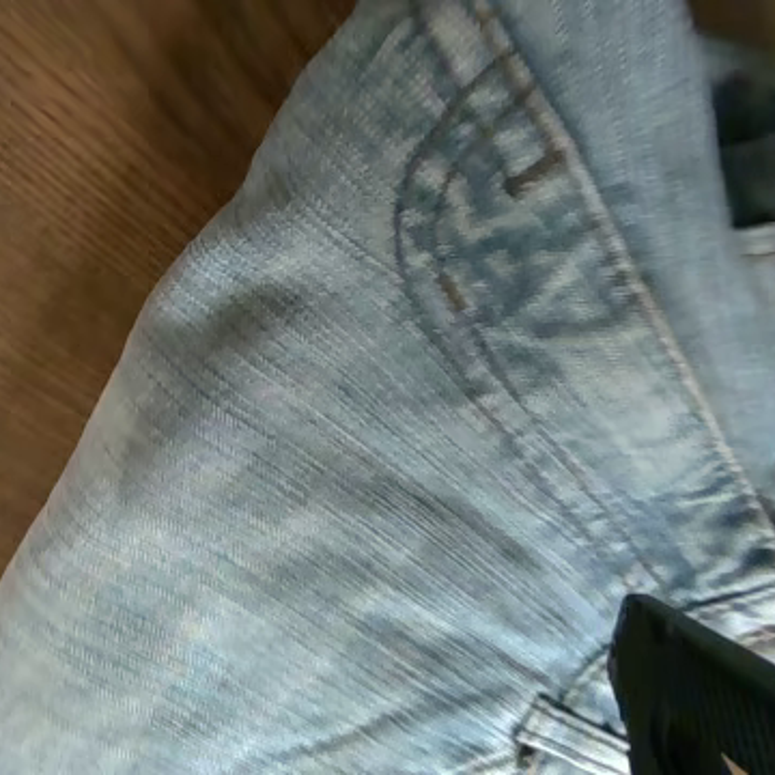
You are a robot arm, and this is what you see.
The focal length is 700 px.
* **forward gap from fingertips along the tool axis to the garment at (x=442, y=431):** 4.5 cm
* **fingertip centering move for the garment at (x=442, y=431):** 3.0 cm right, 0.6 cm up
